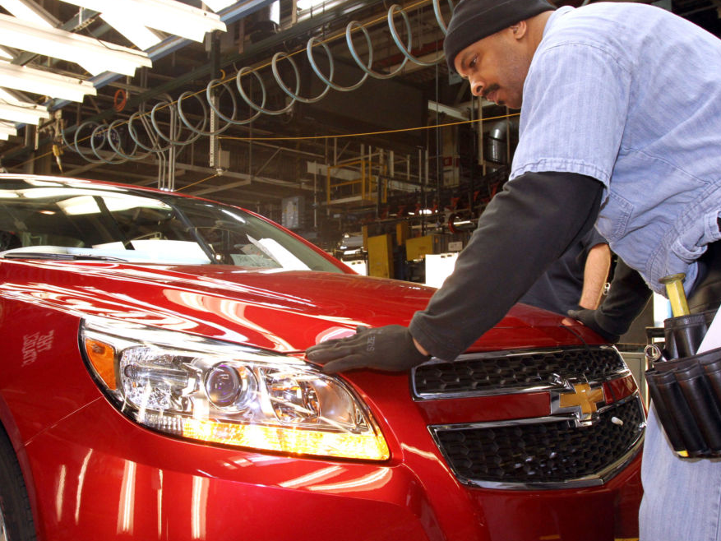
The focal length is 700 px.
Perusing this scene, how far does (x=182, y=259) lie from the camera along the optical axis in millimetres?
2277

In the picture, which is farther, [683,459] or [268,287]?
[268,287]

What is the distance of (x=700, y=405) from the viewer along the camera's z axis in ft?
3.43

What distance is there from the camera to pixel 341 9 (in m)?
5.89

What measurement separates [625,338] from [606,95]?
5714 millimetres

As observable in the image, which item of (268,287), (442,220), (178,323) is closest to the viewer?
(178,323)

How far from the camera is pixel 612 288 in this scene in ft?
6.06

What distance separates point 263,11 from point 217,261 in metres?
5.51

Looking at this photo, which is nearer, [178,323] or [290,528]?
[290,528]

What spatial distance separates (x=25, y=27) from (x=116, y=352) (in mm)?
5000

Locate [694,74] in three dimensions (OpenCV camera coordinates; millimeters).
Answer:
(551, -324, 1159)

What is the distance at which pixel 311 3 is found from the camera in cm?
673

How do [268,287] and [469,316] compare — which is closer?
[469,316]

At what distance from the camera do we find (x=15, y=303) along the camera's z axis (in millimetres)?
1605

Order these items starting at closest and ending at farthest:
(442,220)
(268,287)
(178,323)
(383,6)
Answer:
(178,323) → (268,287) → (383,6) → (442,220)

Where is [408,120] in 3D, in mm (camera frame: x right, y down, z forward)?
(707, -2224, 10380)

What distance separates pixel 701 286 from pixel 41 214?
1.99m

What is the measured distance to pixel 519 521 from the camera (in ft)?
4.01

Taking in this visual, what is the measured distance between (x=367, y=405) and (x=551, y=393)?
0.41 metres

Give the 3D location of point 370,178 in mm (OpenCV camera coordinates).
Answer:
(175, -1626, 12426)

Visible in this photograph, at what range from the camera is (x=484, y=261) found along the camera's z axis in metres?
1.12

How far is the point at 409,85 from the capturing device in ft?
34.1

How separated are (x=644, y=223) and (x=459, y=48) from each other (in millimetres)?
544
